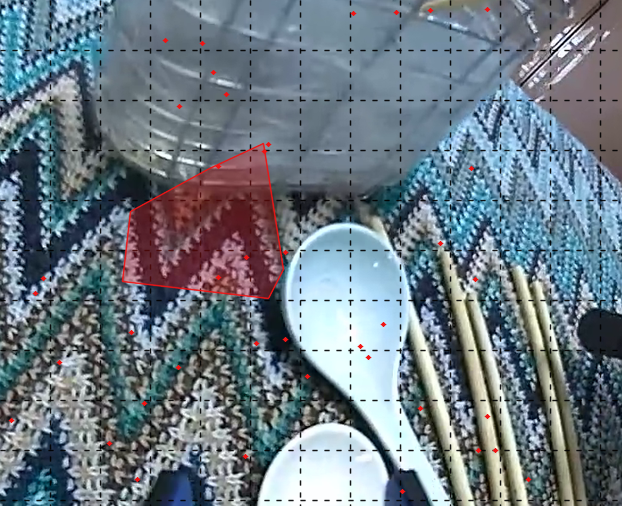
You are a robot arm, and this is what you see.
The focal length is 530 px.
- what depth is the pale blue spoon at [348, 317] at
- 16.9 cm
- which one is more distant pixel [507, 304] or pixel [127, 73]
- pixel [507, 304]
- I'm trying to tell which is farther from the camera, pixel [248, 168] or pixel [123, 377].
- pixel [248, 168]
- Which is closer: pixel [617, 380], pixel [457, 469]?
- pixel [457, 469]
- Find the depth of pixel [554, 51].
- 86.7 cm
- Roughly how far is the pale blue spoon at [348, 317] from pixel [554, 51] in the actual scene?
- 92.6 cm
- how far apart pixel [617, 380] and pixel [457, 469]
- 14.4 cm
